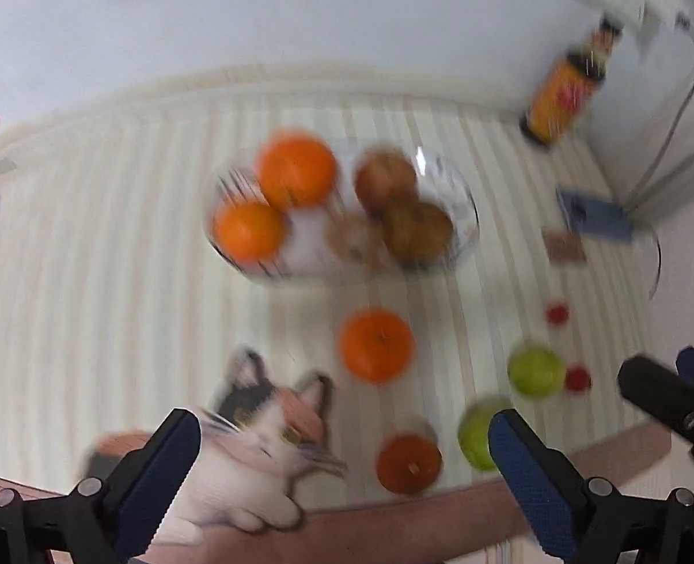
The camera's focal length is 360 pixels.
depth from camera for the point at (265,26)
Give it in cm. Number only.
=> 32.1
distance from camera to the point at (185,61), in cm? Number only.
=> 34.0
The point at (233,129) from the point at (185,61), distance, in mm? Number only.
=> 114
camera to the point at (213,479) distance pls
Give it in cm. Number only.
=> 25.9
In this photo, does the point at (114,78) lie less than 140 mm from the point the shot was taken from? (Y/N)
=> N.
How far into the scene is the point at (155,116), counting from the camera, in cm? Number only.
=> 39.5
